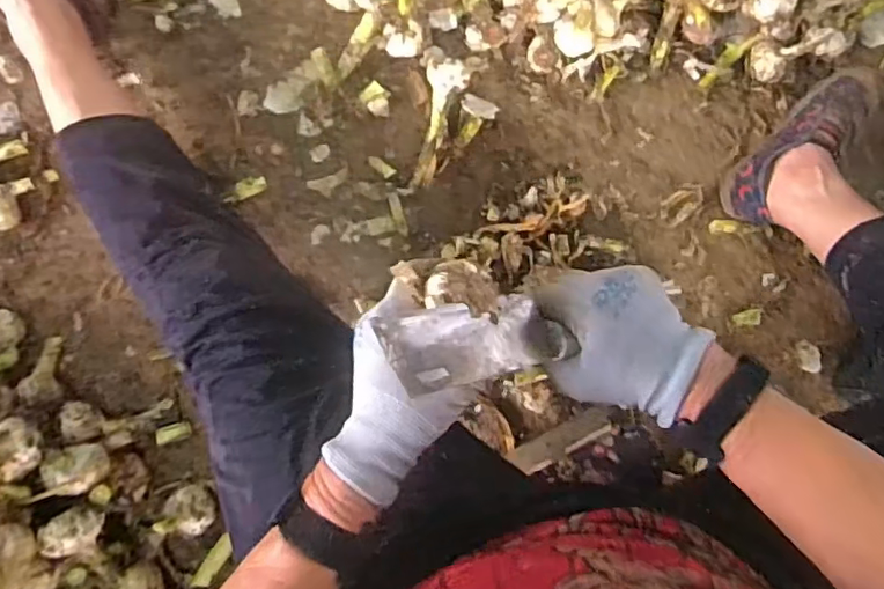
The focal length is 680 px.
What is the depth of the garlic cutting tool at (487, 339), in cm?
40.4
